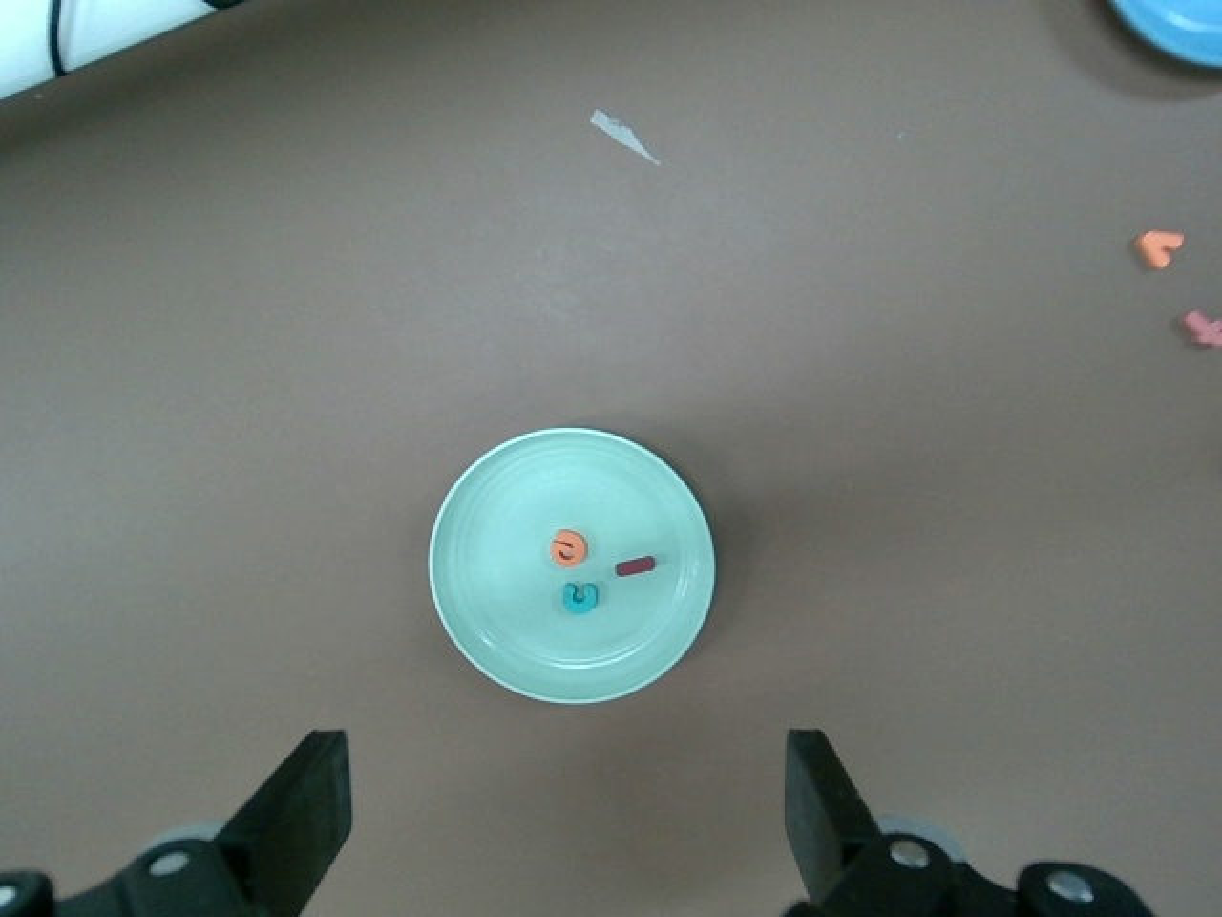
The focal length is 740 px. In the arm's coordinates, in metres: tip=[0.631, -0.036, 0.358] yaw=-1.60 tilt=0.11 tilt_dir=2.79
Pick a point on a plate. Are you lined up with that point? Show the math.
Plate: pixel (596, 486)
Going straight down, the gripper lands at: (619, 460)
Error right in the picture: about -0.016 m
Error up in the picture: about -0.019 m
Picture right, in the arm's axes = (cos(yaw), sin(yaw)) = (cos(-1.60), sin(-1.60)) = (-0.029, -1.000)
Picture up, in the arm's axes = (-sin(yaw), cos(yaw)) = (1.000, -0.029)
Move = error right * picture right + error up * picture up = -0.016 * (-0.029, -1.000) + (-0.019) * (1.000, -0.029) = (-0.019, 0.017) m
Target = tip + move = (0.631, -0.036) + (-0.019, 0.017) = (0.612, -0.019) m
Length of the move = sqrt((-0.019)^2 + 0.017^2) = 0.025 m
Lined up (within 0.02 m)? 0.025 >= 0.02, so no
